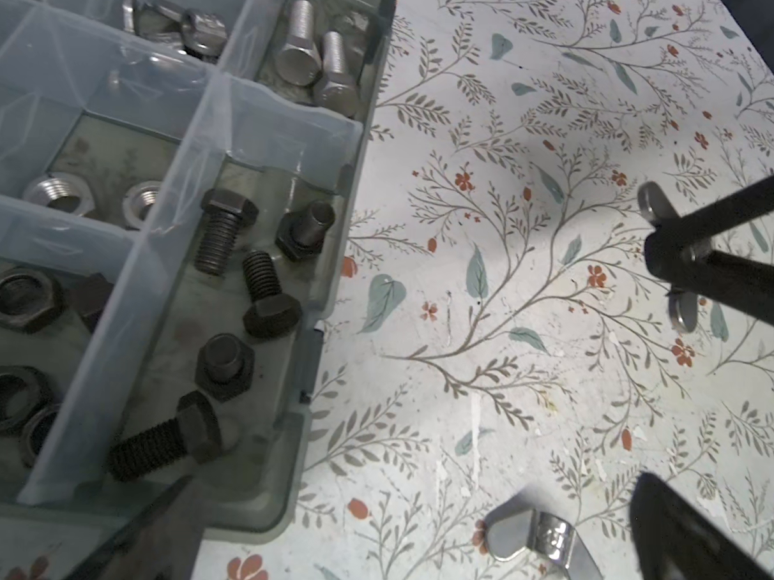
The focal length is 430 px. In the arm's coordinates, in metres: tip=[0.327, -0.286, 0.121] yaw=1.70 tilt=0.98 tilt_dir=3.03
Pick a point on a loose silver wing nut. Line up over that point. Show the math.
Loose silver wing nut: pixel (543, 540)
Spot straight below the gripper: (329, 497)
Gap right in the picture: about 0.095 m
Gap up in the picture: about -0.017 m
Picture right, in the arm's axes = (cos(yaw), sin(yaw)) = (cos(1.70), sin(1.70)) = (-0.129, 0.992)
Picture up, in the arm's axes = (-sin(yaw), cos(yaw)) = (-0.992, -0.129)
Move = gap right * picture right + gap up * picture up = 0.095 * (-0.129, 0.992) + (-0.017) * (-0.992, -0.129) = (0.005, 0.096) m
Goal = tip + move = (0.327, -0.286) + (0.005, 0.096) = (0.332, -0.190) m
Distance to move = sqrt(0.005^2 + 0.096^2) = 0.096 m
Lined up before moving (within 0.02 m)? 0.096 >= 0.02, so no
